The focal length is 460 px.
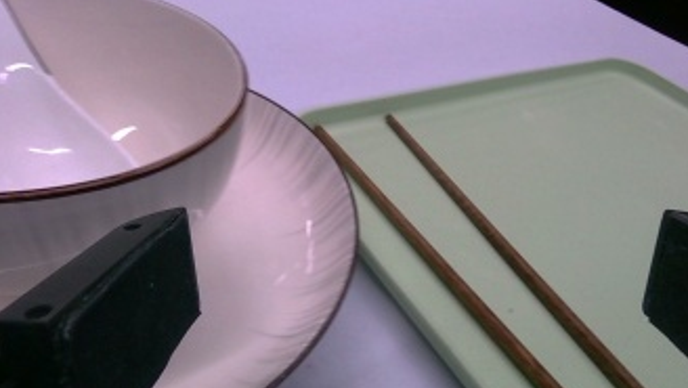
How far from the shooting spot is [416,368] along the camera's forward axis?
0.161m

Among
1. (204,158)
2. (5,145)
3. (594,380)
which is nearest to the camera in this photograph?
(204,158)

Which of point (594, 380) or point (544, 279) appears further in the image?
point (544, 279)

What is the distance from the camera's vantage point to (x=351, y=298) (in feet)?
0.588

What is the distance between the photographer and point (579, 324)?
18.3 cm

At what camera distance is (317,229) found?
181mm

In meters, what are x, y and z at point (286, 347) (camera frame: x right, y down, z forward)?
(-0.017, 0.046, 0.135)

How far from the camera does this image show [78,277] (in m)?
0.065

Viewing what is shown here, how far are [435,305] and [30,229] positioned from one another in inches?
5.42

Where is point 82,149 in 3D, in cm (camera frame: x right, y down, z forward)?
(-8.7, -1.5, 15.8)

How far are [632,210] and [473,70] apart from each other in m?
0.165

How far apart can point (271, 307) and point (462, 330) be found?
0.246 ft

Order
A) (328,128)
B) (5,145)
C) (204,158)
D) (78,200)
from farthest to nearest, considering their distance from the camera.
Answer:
1. (328,128)
2. (5,145)
3. (204,158)
4. (78,200)

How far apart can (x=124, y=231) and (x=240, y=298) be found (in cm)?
9.0

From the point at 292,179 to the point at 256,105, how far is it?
41mm

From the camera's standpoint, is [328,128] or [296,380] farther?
[328,128]

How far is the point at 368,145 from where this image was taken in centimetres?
25.3

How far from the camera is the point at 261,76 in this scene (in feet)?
0.953

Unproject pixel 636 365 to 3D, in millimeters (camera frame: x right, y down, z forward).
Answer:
(122, 71, 177)

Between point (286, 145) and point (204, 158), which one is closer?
point (204, 158)

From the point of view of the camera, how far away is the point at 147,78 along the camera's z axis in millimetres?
174

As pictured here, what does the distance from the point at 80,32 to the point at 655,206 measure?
12.10 inches

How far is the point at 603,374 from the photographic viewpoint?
172 mm
